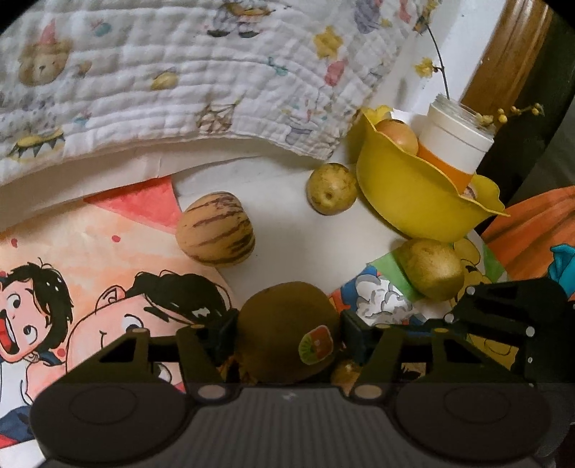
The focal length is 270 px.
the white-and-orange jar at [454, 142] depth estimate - 0.22 meters
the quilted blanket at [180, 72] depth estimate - 0.13 meters
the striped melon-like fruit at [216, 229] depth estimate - 0.16 meters
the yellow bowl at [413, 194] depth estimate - 0.24 meters
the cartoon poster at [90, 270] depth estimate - 0.15 meters
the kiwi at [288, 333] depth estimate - 0.12 meters
